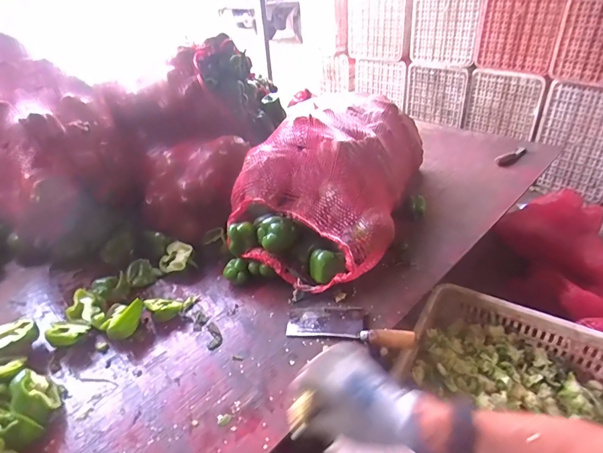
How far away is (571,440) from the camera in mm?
388

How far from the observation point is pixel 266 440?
2.047 feet

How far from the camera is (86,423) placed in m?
0.669

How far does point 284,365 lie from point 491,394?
480mm

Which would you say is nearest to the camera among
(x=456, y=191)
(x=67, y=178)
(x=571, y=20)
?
(x=67, y=178)

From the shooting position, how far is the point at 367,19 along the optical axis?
216.3cm

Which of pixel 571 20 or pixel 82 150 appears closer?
pixel 82 150

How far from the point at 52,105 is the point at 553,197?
1.967 meters

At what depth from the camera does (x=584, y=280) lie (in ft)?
4.488

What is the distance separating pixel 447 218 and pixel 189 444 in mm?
870

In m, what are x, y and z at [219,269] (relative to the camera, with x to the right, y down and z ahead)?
(-0.215, 0.113, 1.014)

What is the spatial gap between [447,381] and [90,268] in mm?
927

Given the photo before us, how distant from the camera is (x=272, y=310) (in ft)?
2.883

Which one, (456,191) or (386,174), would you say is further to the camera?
(456,191)

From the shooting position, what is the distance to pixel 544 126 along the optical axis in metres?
1.664

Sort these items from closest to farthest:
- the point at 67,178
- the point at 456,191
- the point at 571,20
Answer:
the point at 67,178
the point at 456,191
the point at 571,20

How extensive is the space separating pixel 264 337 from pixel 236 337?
5.7 cm

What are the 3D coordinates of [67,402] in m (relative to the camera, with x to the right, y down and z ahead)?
(-0.428, 0.322, 0.709)

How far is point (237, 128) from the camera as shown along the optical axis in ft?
4.052

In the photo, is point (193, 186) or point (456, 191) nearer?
point (193, 186)

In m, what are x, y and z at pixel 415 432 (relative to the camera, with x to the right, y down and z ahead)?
(0.123, 0.222, 0.418)

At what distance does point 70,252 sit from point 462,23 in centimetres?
191.5

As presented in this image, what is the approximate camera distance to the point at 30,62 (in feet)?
3.261
